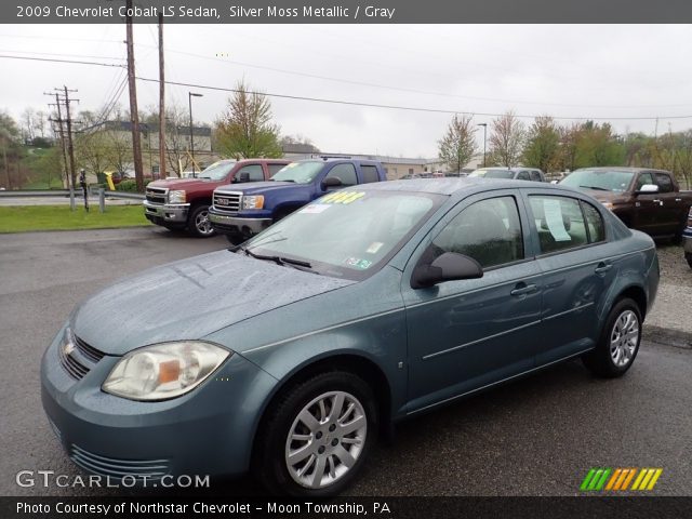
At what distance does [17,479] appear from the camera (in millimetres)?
2564

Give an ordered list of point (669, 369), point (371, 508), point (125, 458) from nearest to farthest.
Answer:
1. point (125, 458)
2. point (371, 508)
3. point (669, 369)

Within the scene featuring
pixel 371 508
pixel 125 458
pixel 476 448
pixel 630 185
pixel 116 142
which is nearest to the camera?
pixel 125 458

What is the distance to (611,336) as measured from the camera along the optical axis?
3.91m

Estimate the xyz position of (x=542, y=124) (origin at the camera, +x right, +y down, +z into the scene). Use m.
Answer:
(16.36, -11.23, 39.97)

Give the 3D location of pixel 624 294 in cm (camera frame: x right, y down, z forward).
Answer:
(235, 30, 405)

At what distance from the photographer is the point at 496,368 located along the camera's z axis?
313 cm

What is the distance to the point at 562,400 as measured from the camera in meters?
3.62

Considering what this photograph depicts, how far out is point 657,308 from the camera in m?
6.02

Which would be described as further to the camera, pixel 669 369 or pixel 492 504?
pixel 669 369

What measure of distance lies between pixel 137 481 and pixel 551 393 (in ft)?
9.95

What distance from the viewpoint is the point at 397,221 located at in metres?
3.11

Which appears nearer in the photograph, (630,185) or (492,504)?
(492,504)

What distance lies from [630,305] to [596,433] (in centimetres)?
141

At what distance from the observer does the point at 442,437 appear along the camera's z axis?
307 cm

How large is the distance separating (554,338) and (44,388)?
3181 millimetres

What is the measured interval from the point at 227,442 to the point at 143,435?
350 millimetres

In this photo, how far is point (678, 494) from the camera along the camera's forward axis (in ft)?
8.32

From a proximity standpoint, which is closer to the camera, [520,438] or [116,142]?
[520,438]

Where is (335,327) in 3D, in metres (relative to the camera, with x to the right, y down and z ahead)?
(-0.05, 0.33, 2.37)

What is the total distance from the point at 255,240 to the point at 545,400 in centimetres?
252

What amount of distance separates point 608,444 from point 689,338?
282 centimetres

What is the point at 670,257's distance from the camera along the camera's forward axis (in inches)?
395
